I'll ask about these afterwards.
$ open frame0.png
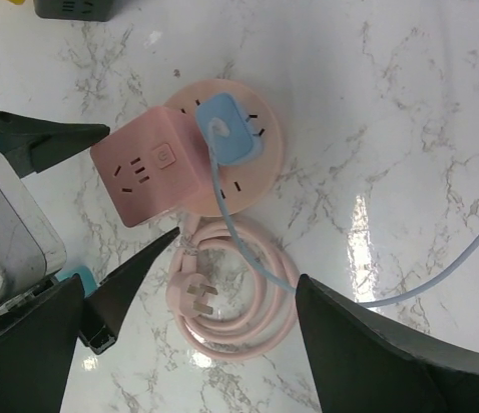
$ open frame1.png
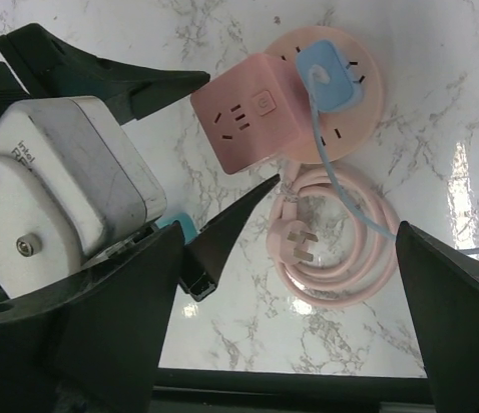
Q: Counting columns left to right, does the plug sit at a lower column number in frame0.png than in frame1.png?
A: Yes
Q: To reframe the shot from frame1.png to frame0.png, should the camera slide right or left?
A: Right
